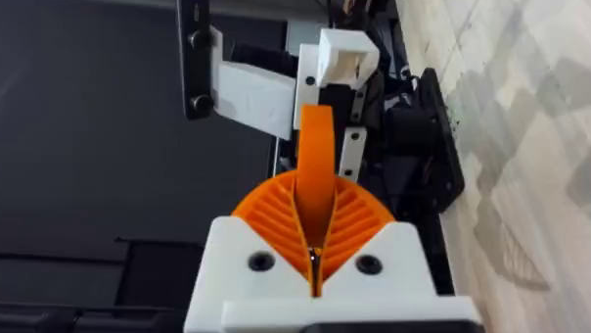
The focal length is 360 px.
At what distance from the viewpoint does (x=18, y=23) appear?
303.0 centimetres

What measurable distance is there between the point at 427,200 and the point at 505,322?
0.596 ft

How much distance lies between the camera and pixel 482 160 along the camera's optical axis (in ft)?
1.195

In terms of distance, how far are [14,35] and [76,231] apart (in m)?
1.921

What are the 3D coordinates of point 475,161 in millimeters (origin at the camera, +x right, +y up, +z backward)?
(192, 6, -379)

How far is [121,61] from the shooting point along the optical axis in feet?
9.376

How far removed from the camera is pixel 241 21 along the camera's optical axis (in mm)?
3232

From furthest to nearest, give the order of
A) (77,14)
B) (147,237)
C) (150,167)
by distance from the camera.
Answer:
(77,14) → (150,167) → (147,237)

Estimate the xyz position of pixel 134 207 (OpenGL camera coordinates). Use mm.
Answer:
(-1009, -255, -2272)

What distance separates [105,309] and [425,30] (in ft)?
1.828

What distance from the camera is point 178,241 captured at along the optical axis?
2.085 m

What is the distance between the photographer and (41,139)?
2.499m

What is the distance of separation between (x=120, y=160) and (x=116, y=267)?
2.379ft

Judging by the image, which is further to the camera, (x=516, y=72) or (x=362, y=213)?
(x=516, y=72)

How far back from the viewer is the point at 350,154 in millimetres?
328

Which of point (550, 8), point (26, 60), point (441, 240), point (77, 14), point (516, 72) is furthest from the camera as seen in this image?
point (77, 14)

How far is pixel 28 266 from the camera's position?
2.099 metres

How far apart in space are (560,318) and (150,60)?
3114mm

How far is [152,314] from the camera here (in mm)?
350

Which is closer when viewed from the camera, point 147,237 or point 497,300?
point 497,300

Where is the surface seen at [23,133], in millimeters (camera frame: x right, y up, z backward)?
(-1885, 229, -2519)

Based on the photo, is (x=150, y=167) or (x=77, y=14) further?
(x=77, y=14)

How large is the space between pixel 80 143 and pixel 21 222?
0.603 meters
